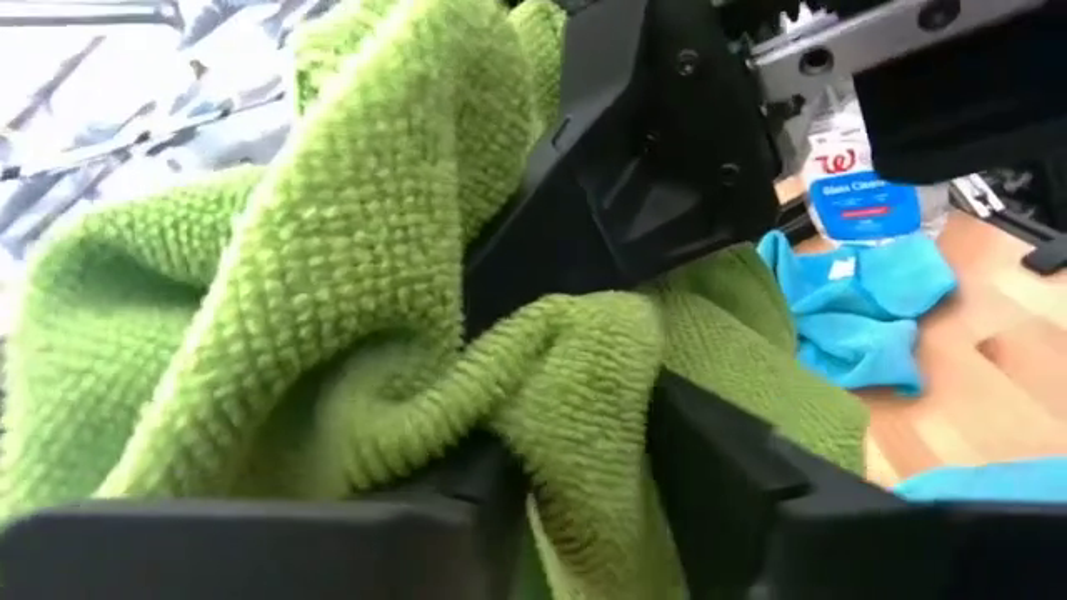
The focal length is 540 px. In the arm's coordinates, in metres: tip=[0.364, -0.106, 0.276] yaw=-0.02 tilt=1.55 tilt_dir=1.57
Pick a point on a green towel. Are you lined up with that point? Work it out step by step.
Green towel: pixel (576, 357)
Where the gripper would land if lowered vertically: (587, 399)
Offset right in the picture ≈ 0.007 m (measured parallel to the ground, though from here the point appears left of the landing spot)
Offset up in the picture ≈ -0.022 m (measured parallel to the ground, though from here the point appears above the landing spot)
Picture right, in the arm's axes = (cos(yaw), sin(yaw)) = (cos(-0.02), sin(-0.02)) = (1.000, -0.020)
Picture up, in the arm's axes = (-sin(yaw), cos(yaw)) = (0.020, 1.000)
Move = offset right × picture right + offset up × picture up = 0.007 × (1.000, -0.020) + (-0.022) × (0.020, 1.000) = (0.007, -0.022) m
Goal = tip + move = (0.364, -0.106) + (0.007, -0.022) = (0.371, -0.128) m
Length of the move = √(0.007² + (-0.022)²) = 0.023 m
Lined up (within 0.02 m)? 0.023 ≥ 0.02, so no
